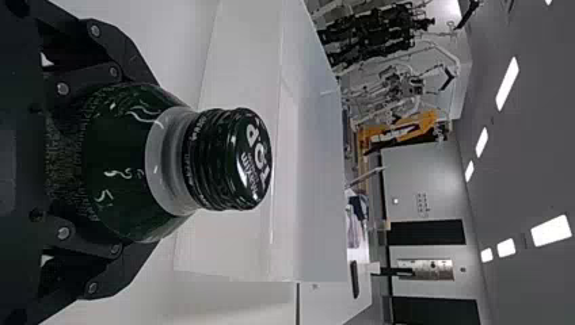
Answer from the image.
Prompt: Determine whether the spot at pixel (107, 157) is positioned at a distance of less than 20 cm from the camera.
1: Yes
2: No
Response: 1

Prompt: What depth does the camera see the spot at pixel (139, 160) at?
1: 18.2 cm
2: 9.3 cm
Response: 2

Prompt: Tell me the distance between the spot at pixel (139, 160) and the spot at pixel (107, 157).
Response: 1.0 cm

